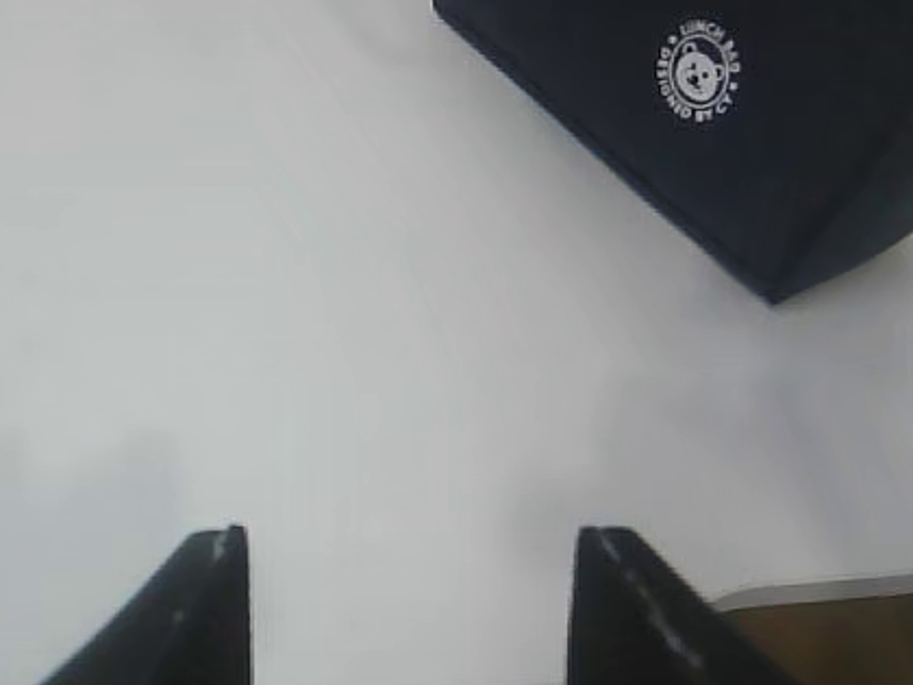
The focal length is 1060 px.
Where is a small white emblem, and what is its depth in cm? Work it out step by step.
Location: (698, 64)
Endpoints: (698, 20), (698, 120)
Size in pixels = 120 − 20 = 100 px
Real size ≈ 3.3 cm
Distance from the camera = focal length × real size ÷ size in pixels = 1060 × 3.3 ÷ 100 = 35.0 cm
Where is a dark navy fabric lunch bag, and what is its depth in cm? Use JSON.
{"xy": [790, 31], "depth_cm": 30.5}
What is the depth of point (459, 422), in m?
0.337
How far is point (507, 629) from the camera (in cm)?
29.7
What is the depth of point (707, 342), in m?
0.362
